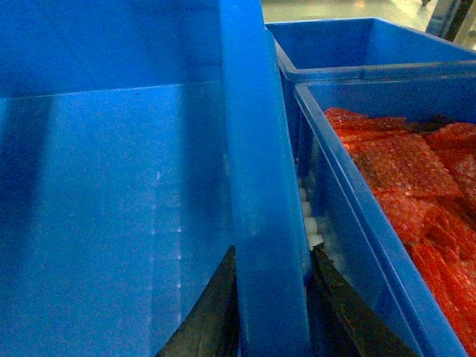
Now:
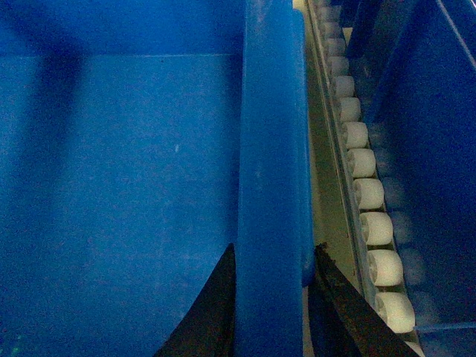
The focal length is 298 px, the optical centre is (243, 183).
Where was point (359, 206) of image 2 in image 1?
hidden
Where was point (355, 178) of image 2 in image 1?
hidden
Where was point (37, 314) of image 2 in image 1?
out of view
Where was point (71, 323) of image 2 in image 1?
out of view
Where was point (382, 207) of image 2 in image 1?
hidden
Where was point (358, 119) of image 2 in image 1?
[309, 217]
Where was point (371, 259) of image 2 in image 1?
hidden
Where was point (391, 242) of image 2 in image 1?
hidden
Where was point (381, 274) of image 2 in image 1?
hidden
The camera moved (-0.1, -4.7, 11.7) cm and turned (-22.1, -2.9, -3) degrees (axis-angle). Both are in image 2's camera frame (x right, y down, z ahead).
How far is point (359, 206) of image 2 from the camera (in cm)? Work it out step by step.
Match in image 1: hidden, so can't triangulate
Estimated depth ≈ 28.3 cm
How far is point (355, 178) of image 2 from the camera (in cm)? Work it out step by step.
Match in image 1: hidden, so can't triangulate
Estimated depth ≈ 30.5 cm
